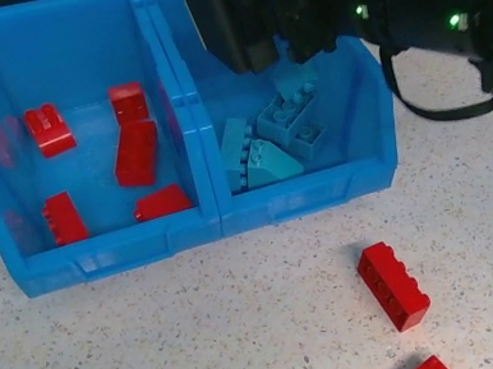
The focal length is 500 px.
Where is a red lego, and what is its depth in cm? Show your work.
Position in the image: (385, 275)
Edge pixels: (368, 247), (419, 322)
Size in pixels = √((419 - 368)² + (322 - 247)²) = 91 px
Physical size ≈ 6.8 cm
Distance from the camera = focal length · physical size / size in pixels = 500 · 6.8 / 91 = 37.4 cm
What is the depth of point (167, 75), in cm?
37.4
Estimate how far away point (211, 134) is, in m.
0.349
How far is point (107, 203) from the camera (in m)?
0.444
